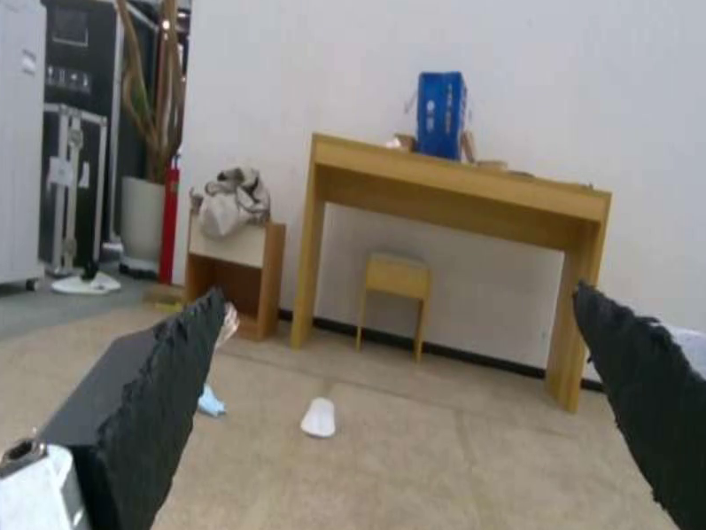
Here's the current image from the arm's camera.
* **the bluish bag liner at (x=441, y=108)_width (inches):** 8.7
